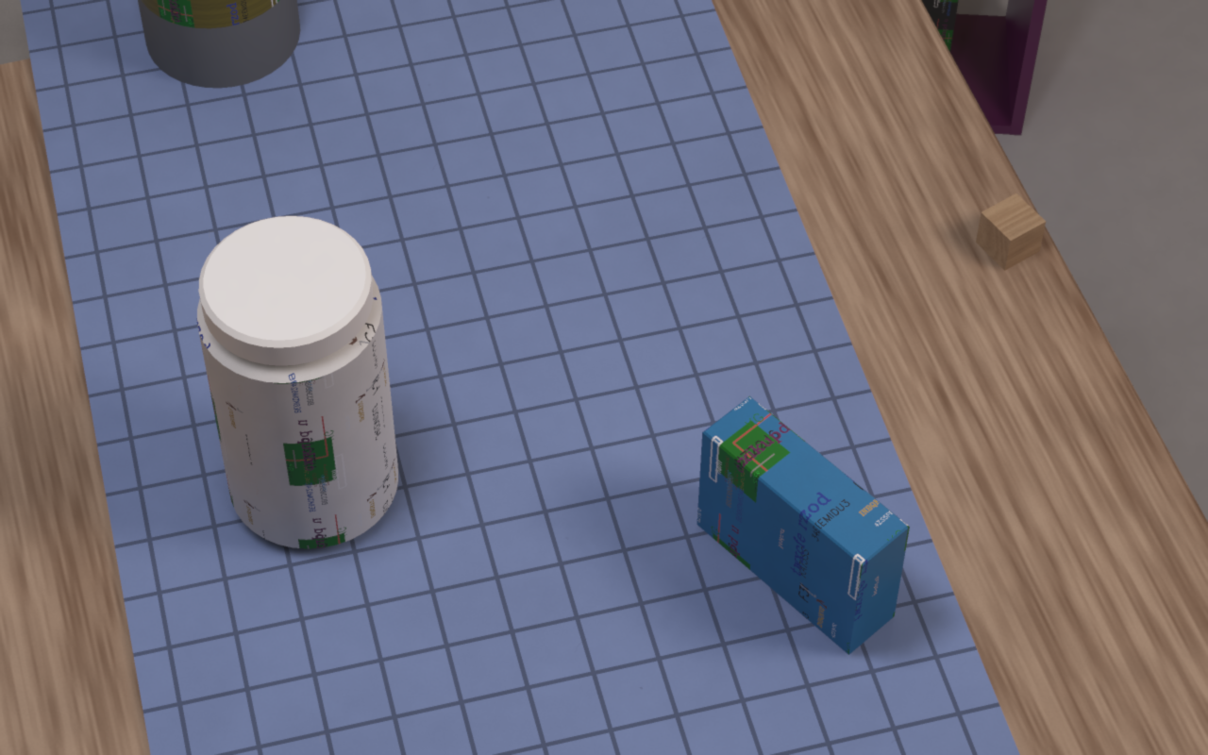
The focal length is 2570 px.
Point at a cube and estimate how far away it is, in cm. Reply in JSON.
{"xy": [1010, 231], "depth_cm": 116.4}
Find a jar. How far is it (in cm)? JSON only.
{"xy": [299, 380], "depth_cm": 98.2}
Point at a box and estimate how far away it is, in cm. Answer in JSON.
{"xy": [800, 524], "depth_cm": 101.4}
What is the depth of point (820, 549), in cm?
101.3
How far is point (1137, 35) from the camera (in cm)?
258.9
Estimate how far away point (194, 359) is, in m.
1.140
